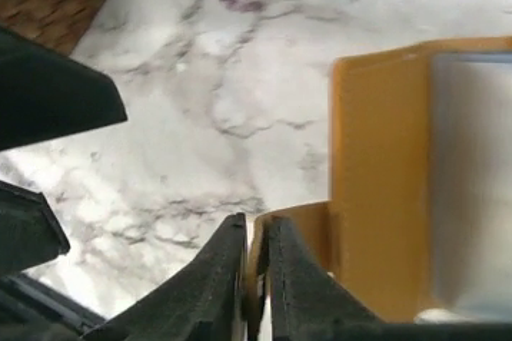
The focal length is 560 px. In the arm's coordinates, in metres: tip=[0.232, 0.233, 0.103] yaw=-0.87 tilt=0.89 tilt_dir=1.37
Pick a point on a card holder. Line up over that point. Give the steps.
Card holder: at (376, 224)
Going straight down, the gripper lands at: (310, 206)
Offset right in the image ≈ 0.009 m
Offset up in the image ≈ -0.011 m
Image right, in the arm's axes = (cos(yaw), sin(yaw)) = (cos(-0.87), sin(-0.87)) = (0.645, -0.764)
Image up, in the arm's axes = (-sin(yaw), cos(yaw)) = (0.764, 0.645)
Move = offset right × image right + offset up × image up = 0.009 × (0.645, -0.764) + (-0.011) × (0.764, 0.645) = (-0.003, -0.014) m
Target = tip + move = (0.232, 0.233) + (-0.003, -0.014) = (0.229, 0.219) m
Distance to move = √((-0.003)² + (-0.014)²) = 0.014 m
Lined up already (within 0.02 m)? 0.014 < 0.02, so yes
